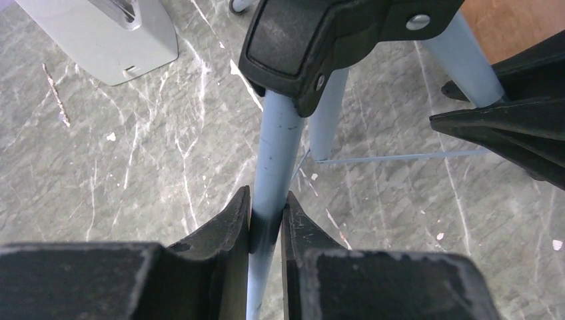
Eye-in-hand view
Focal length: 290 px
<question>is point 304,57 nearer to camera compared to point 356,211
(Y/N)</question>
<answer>Y</answer>
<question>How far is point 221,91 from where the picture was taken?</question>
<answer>35.0 centimeters</answer>
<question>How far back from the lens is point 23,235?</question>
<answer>35.9 centimeters</answer>
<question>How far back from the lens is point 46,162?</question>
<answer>36.9 centimeters</answer>
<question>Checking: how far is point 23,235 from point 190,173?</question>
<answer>23.3 centimeters</answer>
